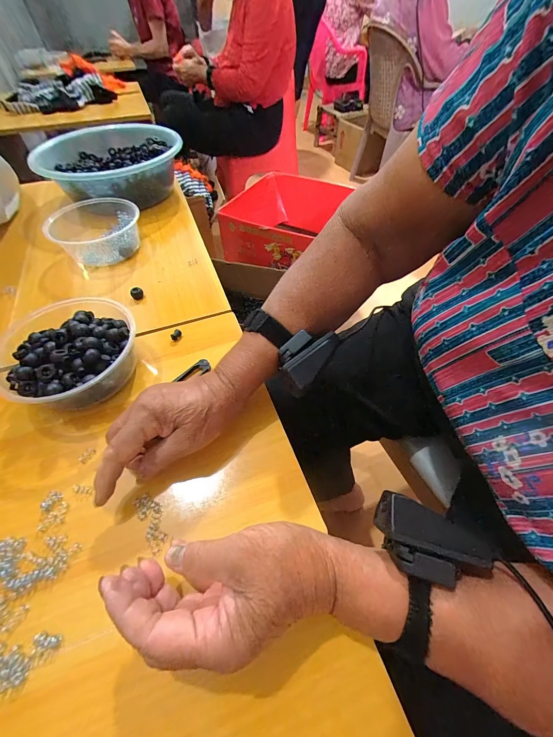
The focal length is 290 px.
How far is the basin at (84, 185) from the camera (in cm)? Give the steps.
Edges: (28, 155), (174, 175)
Actual size ≈ 30.4 cm
Size in the image = √((174 - 28)² + (175 - 155)²) = 147 px
Depth = focal length · actual size / size in the image = 290 · 30.4 / 147 = 60.0 cm
